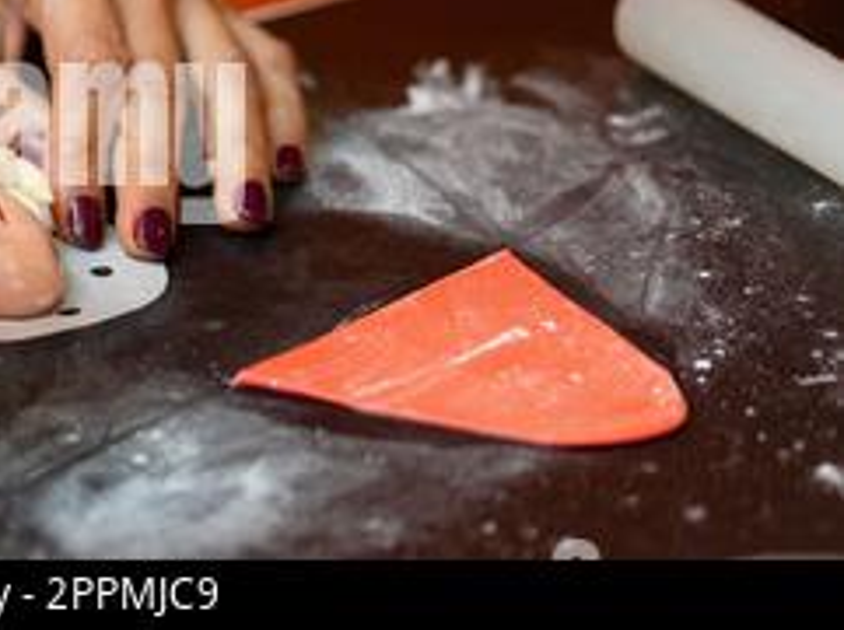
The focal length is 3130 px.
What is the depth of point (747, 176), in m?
0.867
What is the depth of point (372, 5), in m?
0.993
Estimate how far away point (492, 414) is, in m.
0.753
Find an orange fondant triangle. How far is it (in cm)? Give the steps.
Position in the image: (485, 365)
Edge pixels: (246, 369), (674, 383)
Apparent span = sqrt((674 - 246)**2 + (383 - 369)**2) = 428 px
True span ~ 10.5 cm
Distance from the camera = focal length * true span / apparent span = 3130 * 10.5 / 428 = 76.8 cm
